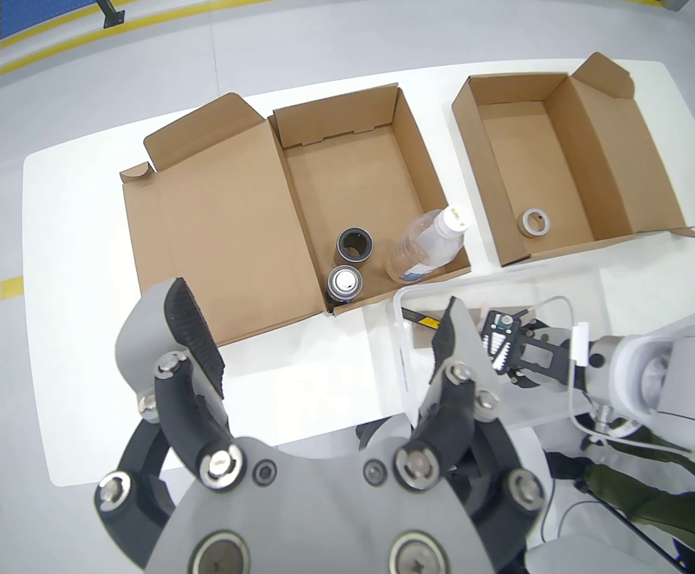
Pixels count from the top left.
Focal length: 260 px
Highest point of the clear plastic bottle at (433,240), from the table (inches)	7.3
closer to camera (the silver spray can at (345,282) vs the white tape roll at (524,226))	silver spray can
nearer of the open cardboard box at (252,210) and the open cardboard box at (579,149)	open cardboard box at (252,210)
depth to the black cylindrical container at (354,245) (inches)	15.1
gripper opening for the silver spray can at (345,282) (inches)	1.7
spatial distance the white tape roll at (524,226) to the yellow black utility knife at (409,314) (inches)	10.4
